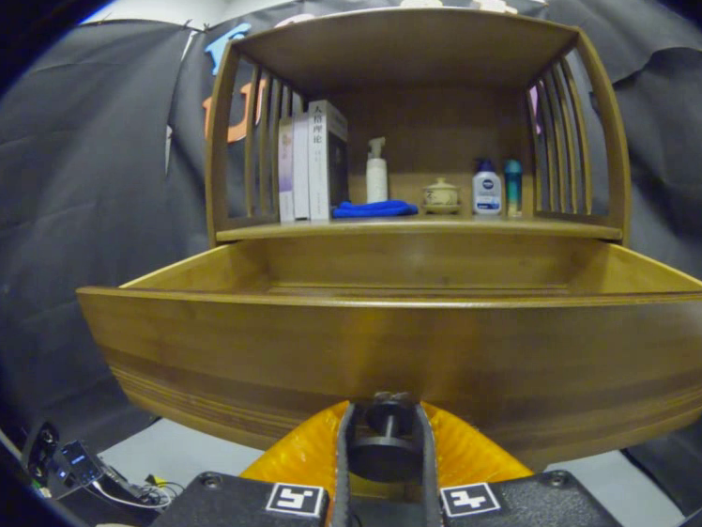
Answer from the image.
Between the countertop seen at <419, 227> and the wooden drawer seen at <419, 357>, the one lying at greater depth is the countertop.
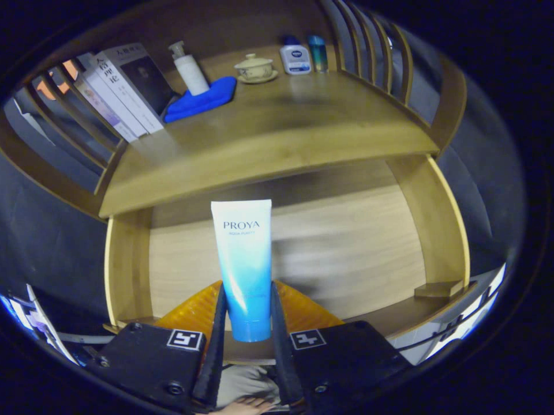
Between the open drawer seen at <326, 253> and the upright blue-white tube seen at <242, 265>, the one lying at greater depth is the open drawer.
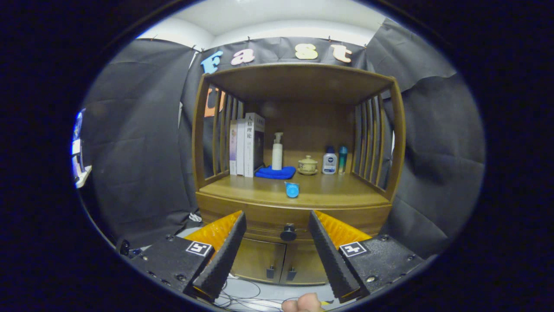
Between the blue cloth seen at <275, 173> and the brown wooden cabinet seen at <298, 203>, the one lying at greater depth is the blue cloth.
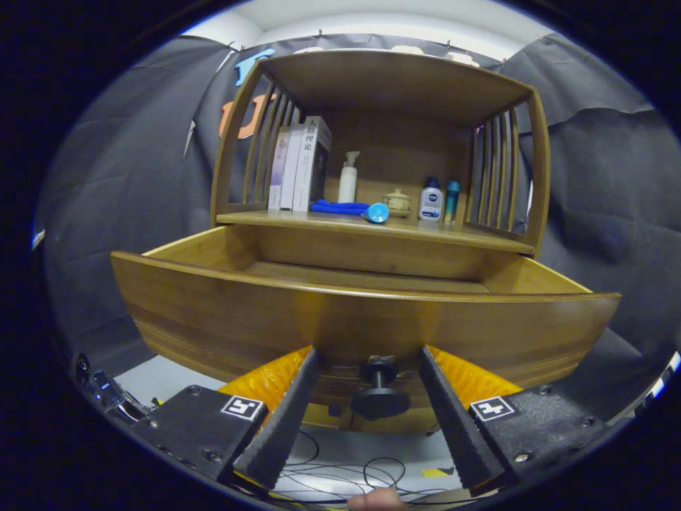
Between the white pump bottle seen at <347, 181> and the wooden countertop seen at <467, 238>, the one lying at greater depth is the white pump bottle.
